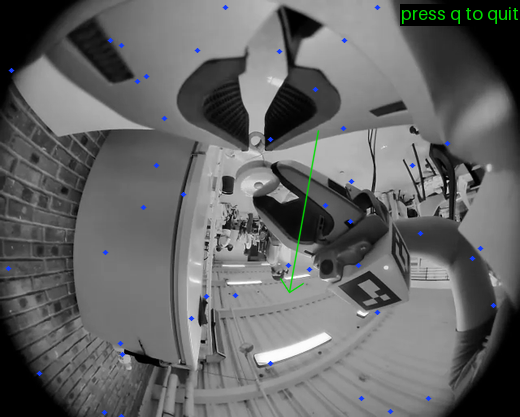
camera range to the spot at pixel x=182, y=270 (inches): 12.4
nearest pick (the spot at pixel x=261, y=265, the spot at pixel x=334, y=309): spot at pixel x=334, y=309
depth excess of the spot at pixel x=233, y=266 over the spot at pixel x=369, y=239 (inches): 170.5
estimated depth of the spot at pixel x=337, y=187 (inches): 4.2
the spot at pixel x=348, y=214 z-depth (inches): 4.0
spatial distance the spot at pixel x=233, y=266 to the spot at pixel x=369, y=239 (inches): 194.9
